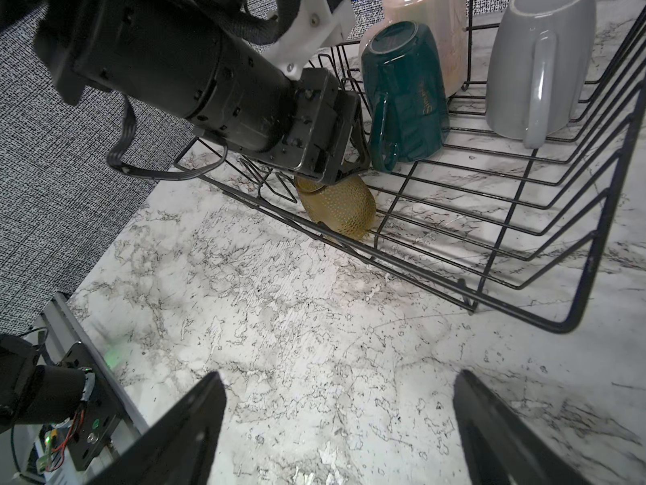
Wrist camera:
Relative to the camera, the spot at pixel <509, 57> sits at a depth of 0.221 m.
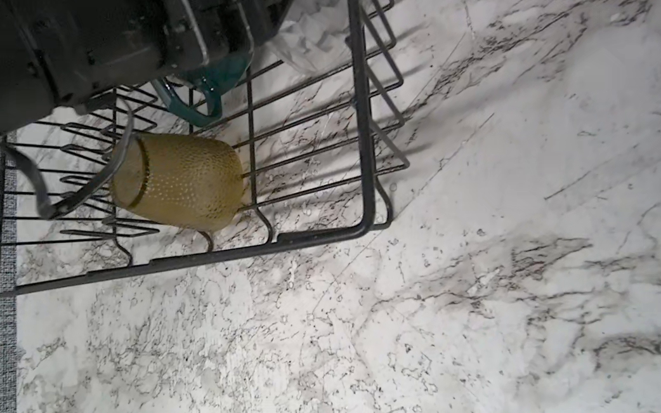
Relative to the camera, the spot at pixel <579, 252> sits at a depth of 0.222 m.
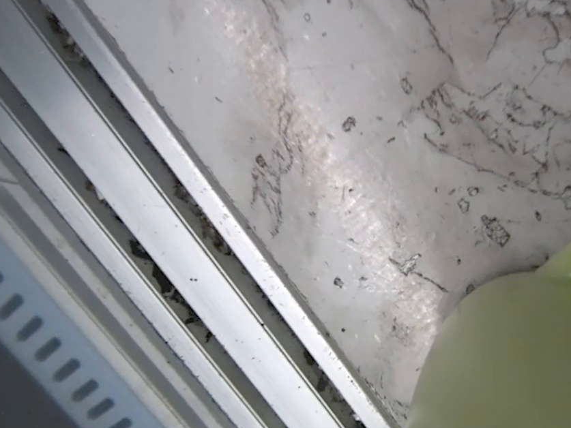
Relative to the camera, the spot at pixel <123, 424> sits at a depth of 0.215 m.
